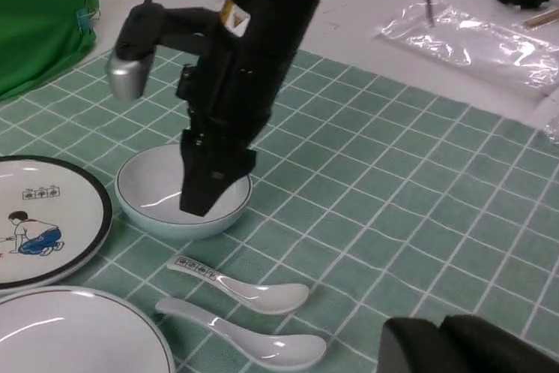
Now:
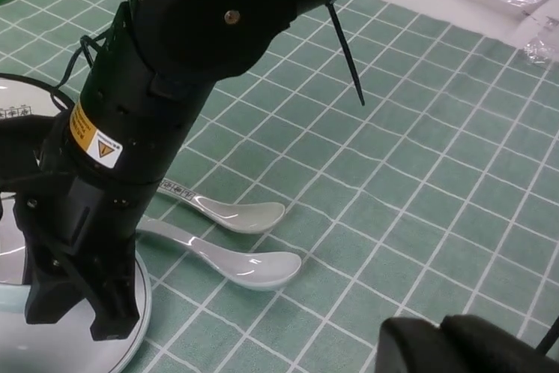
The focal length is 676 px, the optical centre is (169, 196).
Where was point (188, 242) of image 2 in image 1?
[211, 322]
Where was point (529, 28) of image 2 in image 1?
[548, 109]
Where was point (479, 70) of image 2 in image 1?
[499, 150]
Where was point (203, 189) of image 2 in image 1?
[227, 269]
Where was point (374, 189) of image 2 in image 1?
[397, 270]
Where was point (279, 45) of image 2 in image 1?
[300, 126]
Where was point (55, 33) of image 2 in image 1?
[84, 116]
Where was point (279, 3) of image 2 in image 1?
moved
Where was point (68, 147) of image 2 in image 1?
moved
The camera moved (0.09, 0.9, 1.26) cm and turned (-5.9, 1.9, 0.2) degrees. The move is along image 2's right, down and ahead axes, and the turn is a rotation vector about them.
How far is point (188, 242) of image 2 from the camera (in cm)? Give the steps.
Same point in image 1: (211, 322)
Lens distortion: small
With the camera's turn undone = (211, 322) rotated by (5.9, -1.9, -0.2) degrees = (188, 251)
Parallax in y = 251 - 242 = 9 px, too small to triangulate
Depth by eye ≈ 53.5 cm
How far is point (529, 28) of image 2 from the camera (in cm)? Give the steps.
Same point in image 1: (548, 109)
Lens distortion: small
With the camera's turn undone = (548, 109) rotated by (5.9, -1.9, -0.2) degrees = (525, 38)
Parallax in y = 38 - 28 = 10 px
Pixels from centre = 38 - 196 = -158 px
Depth = (focal length * move down - pixels from centre * move ahead) / parallax = (676 * 0.9 - (-158) * 1.26) / 10 = (608.4 - (-199.08)) / 10 = 807.48 / 10 = 80.7 cm
